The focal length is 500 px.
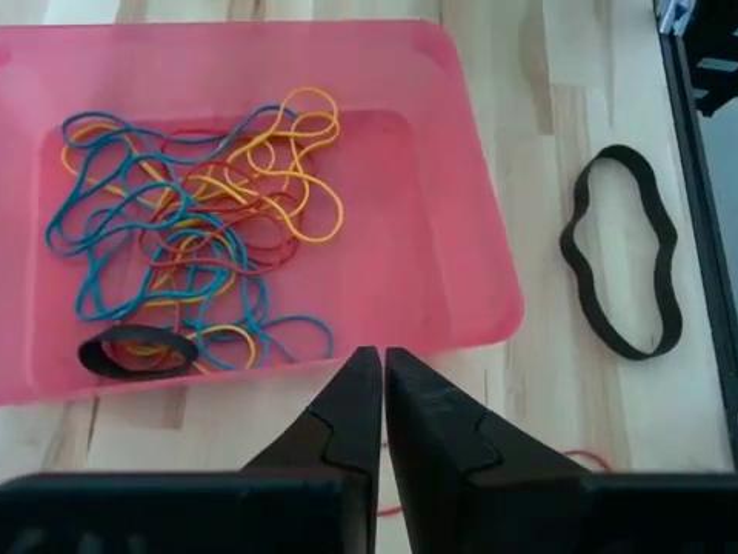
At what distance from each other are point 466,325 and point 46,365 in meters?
0.231

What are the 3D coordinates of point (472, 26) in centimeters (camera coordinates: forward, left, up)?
(37.9, -7.7, 18.7)

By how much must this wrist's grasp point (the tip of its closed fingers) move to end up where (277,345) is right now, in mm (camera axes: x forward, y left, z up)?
(165, 54, -18)

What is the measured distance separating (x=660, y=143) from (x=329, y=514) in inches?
16.39

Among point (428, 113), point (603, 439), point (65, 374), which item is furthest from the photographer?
point (428, 113)

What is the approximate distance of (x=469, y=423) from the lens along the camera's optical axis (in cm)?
7.1

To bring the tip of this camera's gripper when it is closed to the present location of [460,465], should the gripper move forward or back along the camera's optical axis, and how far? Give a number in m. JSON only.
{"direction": "back", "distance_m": 0.050}

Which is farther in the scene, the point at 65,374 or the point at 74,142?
the point at 74,142

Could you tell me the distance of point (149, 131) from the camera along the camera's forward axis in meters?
0.298

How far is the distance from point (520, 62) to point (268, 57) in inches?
7.67

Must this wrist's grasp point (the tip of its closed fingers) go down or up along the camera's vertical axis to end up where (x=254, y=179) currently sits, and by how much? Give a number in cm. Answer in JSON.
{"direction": "up", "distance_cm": 8.0}

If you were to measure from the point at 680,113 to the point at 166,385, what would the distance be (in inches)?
16.01

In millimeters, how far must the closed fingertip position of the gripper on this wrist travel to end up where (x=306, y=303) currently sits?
180

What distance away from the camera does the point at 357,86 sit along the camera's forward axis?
0.322 m

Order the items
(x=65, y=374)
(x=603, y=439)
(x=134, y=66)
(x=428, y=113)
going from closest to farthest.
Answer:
(x=65, y=374) < (x=134, y=66) < (x=603, y=439) < (x=428, y=113)

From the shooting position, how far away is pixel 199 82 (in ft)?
0.961

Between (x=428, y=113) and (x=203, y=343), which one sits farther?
(x=428, y=113)

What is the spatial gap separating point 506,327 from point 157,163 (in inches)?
8.65

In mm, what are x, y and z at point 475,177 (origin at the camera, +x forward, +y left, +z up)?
(262, -55, 51)

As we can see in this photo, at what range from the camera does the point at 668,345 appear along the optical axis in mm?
311

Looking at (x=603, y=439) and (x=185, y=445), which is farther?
(x=603, y=439)

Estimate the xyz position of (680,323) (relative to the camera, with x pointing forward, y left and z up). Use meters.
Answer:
(0.312, -0.188, -0.029)

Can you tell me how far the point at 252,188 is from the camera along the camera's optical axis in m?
0.299

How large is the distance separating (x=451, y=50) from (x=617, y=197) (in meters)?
0.160

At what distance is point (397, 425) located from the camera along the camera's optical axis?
0.292 feet

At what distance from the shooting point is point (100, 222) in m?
0.277

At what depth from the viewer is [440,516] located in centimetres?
6.8
